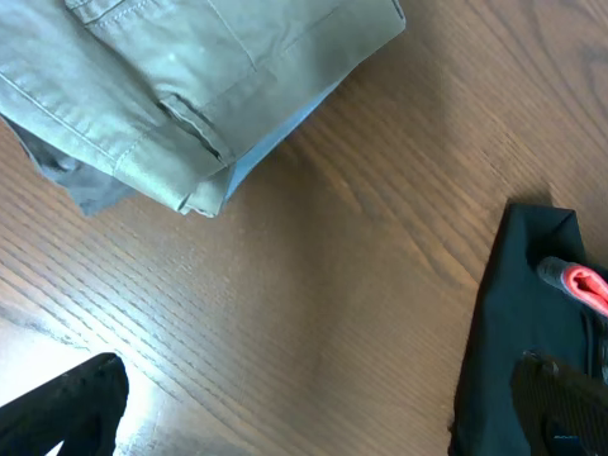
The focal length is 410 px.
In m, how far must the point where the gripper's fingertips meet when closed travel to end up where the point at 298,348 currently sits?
0.211

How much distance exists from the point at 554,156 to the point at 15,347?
1.424ft

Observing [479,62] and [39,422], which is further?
[479,62]

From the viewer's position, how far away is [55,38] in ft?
0.682

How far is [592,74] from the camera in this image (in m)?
0.368

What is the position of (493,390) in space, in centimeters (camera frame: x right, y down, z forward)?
(15.5, 13.3, 32.8)

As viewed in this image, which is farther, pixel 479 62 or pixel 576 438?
pixel 479 62

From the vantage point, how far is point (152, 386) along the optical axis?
27.5 cm

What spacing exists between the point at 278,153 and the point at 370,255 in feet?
0.337

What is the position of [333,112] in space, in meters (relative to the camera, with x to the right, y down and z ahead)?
(0.023, -0.087, 0.308)

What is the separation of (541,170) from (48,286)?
390 millimetres

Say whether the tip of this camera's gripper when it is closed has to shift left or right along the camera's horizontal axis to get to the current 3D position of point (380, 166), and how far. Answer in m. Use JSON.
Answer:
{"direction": "right", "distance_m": 0.056}

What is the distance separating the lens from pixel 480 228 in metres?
0.337

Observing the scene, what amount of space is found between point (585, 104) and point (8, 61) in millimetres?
435

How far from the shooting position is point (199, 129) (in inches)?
9.28

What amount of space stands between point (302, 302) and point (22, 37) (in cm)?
22.2

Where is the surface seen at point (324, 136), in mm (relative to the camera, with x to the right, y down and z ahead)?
(16, -68, 306)

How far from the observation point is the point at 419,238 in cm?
32.4

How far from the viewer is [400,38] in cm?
32.3

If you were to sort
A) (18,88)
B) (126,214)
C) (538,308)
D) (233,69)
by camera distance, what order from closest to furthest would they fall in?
(18,88) < (233,69) < (126,214) < (538,308)

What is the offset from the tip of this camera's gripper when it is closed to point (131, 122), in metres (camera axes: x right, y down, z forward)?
(-0.091, -0.088, 0.117)

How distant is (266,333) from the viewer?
0.294m

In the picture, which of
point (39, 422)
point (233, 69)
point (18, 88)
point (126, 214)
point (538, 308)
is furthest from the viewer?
point (538, 308)

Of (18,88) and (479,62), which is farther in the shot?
(479,62)

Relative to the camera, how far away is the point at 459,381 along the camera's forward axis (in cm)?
33.0

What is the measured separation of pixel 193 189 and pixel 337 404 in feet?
0.636

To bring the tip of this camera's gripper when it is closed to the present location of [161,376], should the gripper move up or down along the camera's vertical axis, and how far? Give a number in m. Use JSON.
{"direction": "down", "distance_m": 0.065}
